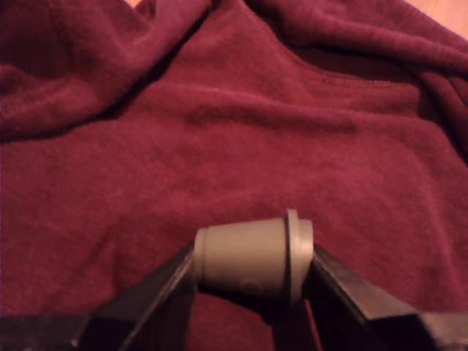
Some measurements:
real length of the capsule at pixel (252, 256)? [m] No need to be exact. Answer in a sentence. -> In the real world, the longest dimension of the capsule at pixel (252, 256) is about 0.04 m.
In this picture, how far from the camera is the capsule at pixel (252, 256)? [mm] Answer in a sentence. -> The camera sees the capsule at pixel (252, 256) at a depth of 113 mm.
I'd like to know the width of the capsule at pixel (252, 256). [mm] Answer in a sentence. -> Edge to edge, the capsule at pixel (252, 256) spans 26 mm.
